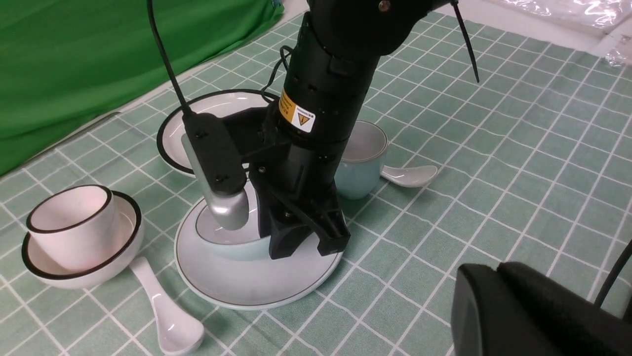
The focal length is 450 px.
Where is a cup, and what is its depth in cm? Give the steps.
Position in the image: (361, 166)
Edges: (348, 199), (376, 125)
Size in pixels = √((376 - 348)² + (199 - 125)²) = 79 px
True size ≈ 9.1 cm
Depth = focal length × true size / size in pixels = 450 × 9.1 / 79 = 51.8 cm
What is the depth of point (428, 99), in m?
0.669
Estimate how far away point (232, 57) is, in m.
0.783
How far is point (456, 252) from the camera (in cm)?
47.1
